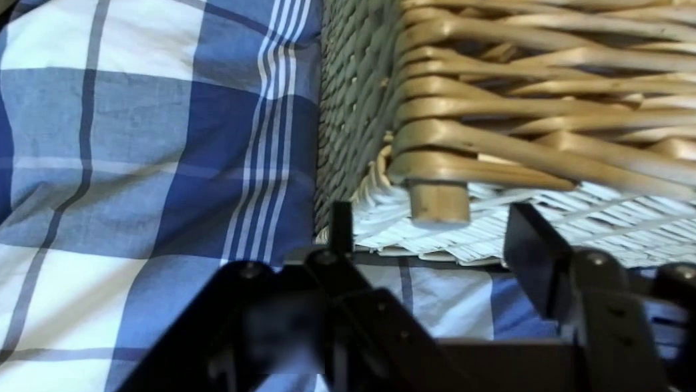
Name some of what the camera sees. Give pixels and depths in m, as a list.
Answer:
- short wooden stub [440,204]: 0.148 m
- woven lid [576,67]: 0.158 m

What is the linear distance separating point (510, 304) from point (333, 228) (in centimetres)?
32.5

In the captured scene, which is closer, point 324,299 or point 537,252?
point 324,299

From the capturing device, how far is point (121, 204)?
0.381m

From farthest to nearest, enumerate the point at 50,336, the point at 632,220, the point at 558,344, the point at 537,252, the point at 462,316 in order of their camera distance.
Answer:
1. the point at 462,316
2. the point at 50,336
3. the point at 632,220
4. the point at 537,252
5. the point at 558,344

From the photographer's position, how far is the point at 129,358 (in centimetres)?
35.4

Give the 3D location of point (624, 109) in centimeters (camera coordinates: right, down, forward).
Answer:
(8.9, -2.8, 15.9)

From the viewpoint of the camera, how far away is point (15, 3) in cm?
43.5

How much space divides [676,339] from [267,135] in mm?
351

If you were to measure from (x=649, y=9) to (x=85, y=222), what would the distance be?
1.244 feet

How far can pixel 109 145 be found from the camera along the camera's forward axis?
1.277ft

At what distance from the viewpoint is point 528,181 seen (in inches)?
5.95

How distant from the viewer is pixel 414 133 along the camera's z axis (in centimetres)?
15.0

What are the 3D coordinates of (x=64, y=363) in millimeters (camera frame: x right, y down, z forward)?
(-200, 118, 345)

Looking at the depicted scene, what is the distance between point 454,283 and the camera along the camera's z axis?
0.426 m

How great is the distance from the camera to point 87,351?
0.350 metres

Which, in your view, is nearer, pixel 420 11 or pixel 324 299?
pixel 324 299

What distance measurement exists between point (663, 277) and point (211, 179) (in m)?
0.339
